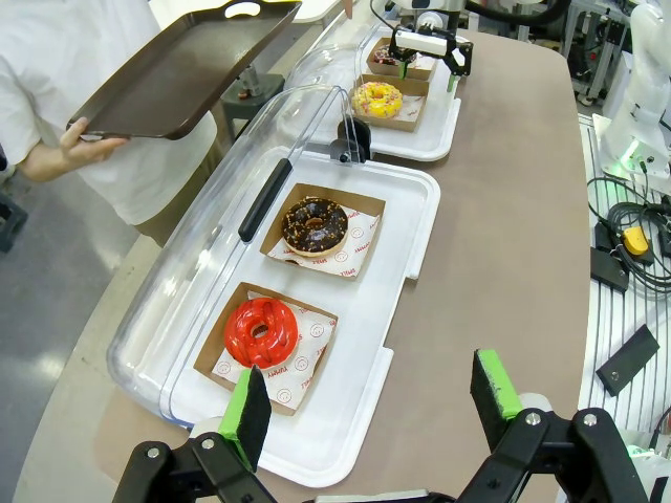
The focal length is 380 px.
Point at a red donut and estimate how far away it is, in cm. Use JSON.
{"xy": [266, 350], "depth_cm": 43.0}
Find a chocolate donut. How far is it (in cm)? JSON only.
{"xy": [316, 222], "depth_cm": 52.7}
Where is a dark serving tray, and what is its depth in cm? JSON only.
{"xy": [157, 96], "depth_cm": 49.3}
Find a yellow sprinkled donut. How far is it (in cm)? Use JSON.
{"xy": [375, 99], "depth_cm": 66.4}
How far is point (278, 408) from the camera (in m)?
0.42
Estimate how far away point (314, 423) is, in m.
0.41
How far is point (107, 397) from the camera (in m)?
1.29
